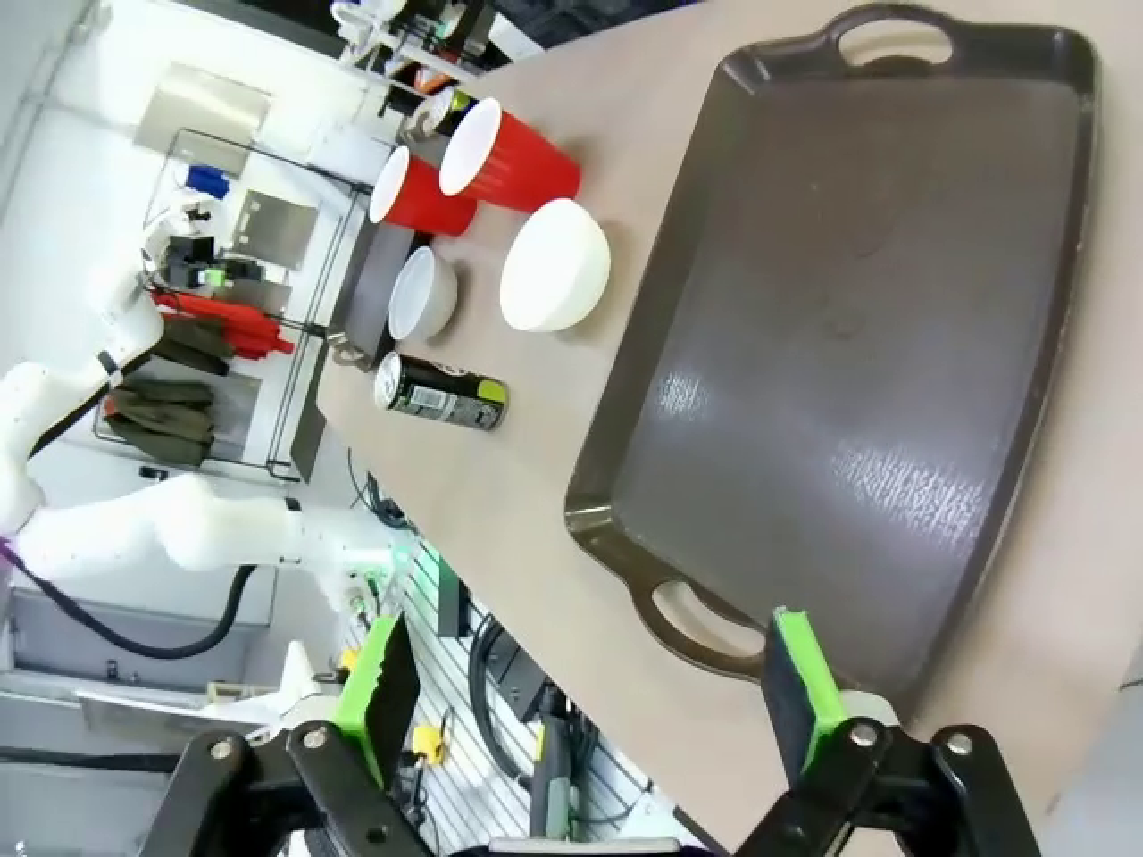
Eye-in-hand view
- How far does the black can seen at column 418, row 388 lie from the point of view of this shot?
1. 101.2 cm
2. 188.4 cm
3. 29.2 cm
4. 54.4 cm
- 4
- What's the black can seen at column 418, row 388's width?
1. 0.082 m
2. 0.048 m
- 2
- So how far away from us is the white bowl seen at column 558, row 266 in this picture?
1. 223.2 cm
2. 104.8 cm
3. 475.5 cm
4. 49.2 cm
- 4
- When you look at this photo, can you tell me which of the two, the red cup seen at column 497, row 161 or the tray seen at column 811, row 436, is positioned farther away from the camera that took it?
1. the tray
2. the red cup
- 2
